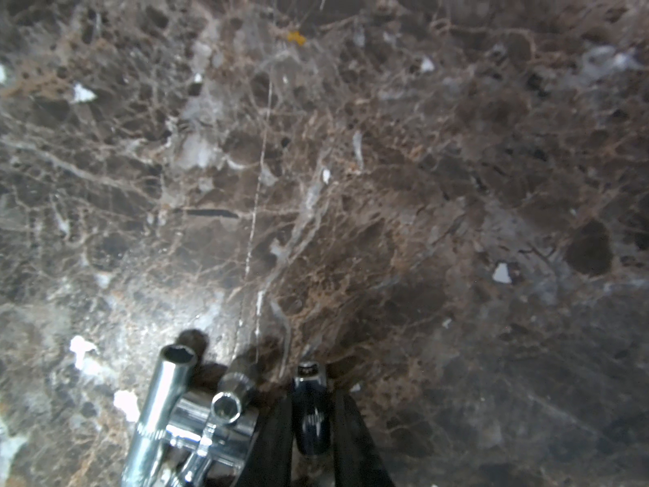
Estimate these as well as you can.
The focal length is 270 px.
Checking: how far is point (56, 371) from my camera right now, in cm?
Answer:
Estimated at 9.2 cm.
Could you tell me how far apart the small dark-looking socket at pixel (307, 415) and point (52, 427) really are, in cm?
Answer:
Approximately 9.5 cm.
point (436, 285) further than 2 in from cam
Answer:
yes
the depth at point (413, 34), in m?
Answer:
0.089 m or so.
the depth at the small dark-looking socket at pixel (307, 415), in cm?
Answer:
About 8.8 cm.
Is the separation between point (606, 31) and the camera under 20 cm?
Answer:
yes
